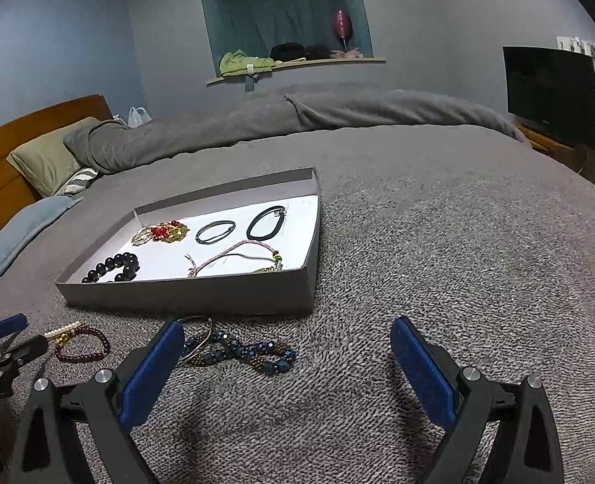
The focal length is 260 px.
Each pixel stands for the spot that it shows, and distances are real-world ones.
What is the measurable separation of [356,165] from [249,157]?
0.283m

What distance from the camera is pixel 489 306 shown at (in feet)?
0.433

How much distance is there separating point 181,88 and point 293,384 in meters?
2.600

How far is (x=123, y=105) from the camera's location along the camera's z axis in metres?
1.590

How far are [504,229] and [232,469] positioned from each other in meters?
0.287

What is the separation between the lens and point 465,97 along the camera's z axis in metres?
1.771

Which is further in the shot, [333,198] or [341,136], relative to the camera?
[341,136]

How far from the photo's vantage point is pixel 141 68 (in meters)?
1.748

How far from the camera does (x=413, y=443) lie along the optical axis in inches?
3.44

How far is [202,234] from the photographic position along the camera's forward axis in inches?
11.35

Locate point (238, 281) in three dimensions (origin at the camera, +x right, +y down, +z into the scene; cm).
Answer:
(-3.5, 2.3, 14.9)

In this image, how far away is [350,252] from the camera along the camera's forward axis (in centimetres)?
20.4

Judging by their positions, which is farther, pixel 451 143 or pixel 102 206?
pixel 102 206

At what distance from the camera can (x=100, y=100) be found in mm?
1255

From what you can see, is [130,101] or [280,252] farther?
[130,101]

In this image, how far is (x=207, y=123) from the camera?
789 mm

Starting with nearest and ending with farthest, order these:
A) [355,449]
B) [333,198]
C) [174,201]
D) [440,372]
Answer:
[440,372] < [355,449] < [333,198] < [174,201]

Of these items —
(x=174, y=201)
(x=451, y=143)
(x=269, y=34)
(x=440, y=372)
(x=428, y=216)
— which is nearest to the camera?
(x=440, y=372)

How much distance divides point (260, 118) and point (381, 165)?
0.508 m

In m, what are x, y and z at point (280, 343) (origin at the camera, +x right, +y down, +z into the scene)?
(-0.009, 0.058, 0.139)

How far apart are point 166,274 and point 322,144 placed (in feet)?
1.498

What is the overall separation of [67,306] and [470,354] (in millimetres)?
379

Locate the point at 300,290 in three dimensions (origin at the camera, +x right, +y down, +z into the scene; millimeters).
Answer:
(2, 29, 150)
